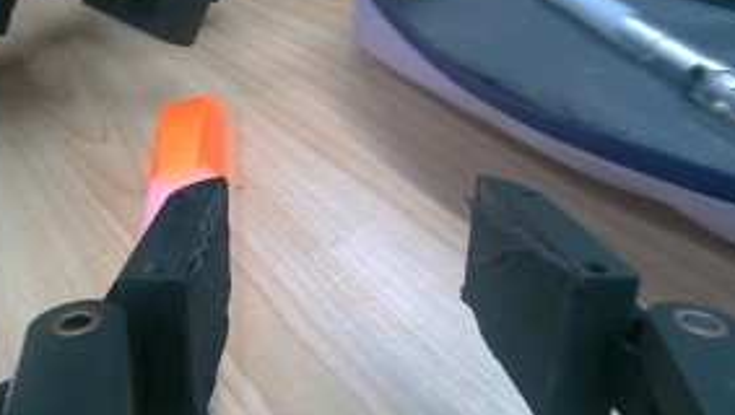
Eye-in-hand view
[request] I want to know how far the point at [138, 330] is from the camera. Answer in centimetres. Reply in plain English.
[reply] Roughly 6.9 cm.
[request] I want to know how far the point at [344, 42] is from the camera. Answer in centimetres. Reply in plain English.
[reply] Roughly 23.6 cm.
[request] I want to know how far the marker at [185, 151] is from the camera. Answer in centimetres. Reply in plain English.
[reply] Roughly 18.3 cm.
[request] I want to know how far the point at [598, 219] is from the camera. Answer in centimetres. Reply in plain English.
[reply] Roughly 16.7 cm.
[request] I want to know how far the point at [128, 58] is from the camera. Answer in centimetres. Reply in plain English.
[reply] Roughly 25.1 cm.
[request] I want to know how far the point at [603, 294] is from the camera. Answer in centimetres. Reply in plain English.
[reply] Roughly 7.4 cm.
